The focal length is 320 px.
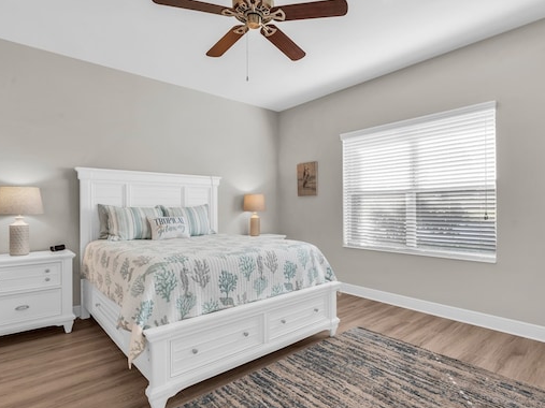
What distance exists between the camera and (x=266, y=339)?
2290mm

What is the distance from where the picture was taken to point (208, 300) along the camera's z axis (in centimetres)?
204

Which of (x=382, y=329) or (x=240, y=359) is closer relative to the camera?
(x=240, y=359)

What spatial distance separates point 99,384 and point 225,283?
3.36 feet

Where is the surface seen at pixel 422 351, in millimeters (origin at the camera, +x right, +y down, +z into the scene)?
(1188, 1163, 2393)

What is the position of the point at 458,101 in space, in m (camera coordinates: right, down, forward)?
(1.83, -1.01, 3.01)

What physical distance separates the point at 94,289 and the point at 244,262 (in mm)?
1742

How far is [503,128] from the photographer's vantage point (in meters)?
2.69

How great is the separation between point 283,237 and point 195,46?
2484mm

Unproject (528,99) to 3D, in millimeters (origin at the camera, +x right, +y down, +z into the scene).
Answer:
(2163, -885, 2544)

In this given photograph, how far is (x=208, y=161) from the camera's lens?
4463 millimetres

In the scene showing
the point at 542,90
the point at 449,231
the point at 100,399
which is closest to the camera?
the point at 100,399

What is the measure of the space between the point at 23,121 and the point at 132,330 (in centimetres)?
259

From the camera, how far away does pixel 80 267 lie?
344cm

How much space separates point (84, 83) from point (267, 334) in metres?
3.18

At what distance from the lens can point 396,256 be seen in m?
3.55

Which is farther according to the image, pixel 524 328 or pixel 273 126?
pixel 273 126

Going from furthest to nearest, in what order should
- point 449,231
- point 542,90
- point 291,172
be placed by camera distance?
point 291,172
point 449,231
point 542,90

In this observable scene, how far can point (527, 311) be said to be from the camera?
2.55 metres

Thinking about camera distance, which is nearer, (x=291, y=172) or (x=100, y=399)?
(x=100, y=399)

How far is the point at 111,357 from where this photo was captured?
2.49 metres

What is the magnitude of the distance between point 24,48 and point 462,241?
4.59m

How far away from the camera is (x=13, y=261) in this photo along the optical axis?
2.75 metres
